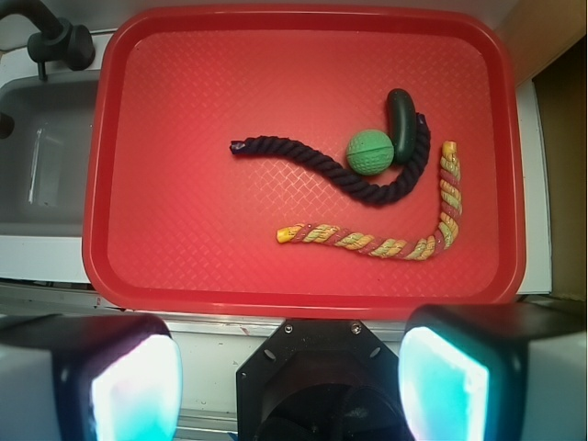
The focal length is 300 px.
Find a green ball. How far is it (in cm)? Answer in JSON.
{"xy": [370, 152], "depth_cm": 25.7}
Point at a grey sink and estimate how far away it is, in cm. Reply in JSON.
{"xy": [46, 156], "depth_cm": 32.6}
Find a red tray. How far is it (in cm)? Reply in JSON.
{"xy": [184, 184], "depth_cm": 30.0}
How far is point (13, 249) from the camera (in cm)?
32.0
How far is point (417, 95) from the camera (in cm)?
29.4
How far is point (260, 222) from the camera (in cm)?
29.1
